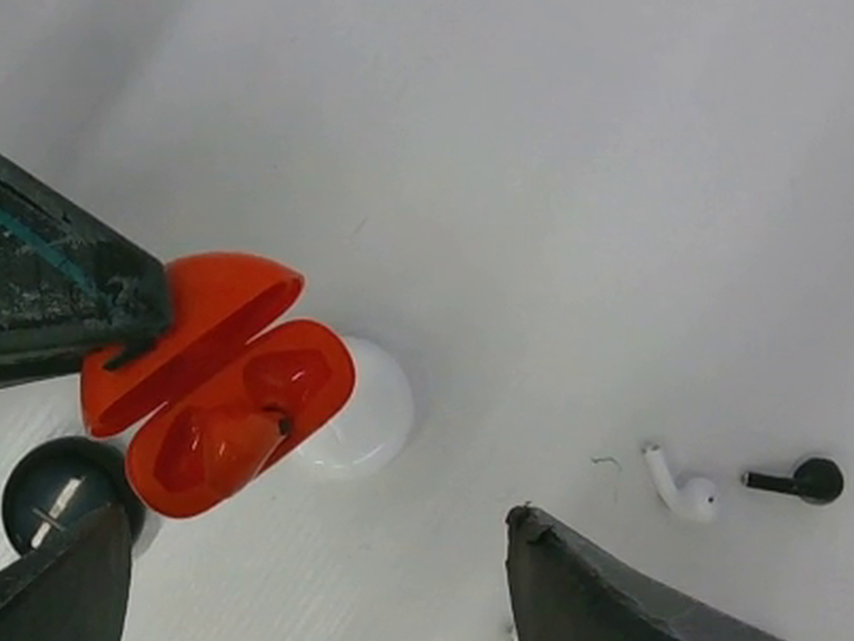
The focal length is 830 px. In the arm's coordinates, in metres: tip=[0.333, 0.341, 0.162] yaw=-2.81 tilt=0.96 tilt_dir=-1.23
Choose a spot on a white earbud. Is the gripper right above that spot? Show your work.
White earbud: at (692, 500)
Spot straight below the gripper: (323, 507)
Offset right in the picture ≈ 0.128 m
Offset up in the picture ≈ 0.003 m
Picture right, in the arm's axes = (cos(yaw), sin(yaw)) = (cos(-2.81), sin(-2.81)) = (-0.946, -0.326)
Picture up, in the arm's axes = (-sin(yaw), cos(yaw)) = (0.326, -0.946)
Move = offset right × picture right + offset up × picture up = 0.128 × (-0.946, -0.326) + 0.003 × (0.326, -0.946) = (-0.120, -0.045) m
New position = tip + move = (0.333, 0.341) + (-0.120, -0.045) = (0.213, 0.296) m
Length of the move = √((-0.120)² + (-0.045)²) = 0.128 m
Lined up (within 0.02 m)? 0.128 ≥ 0.02, so no
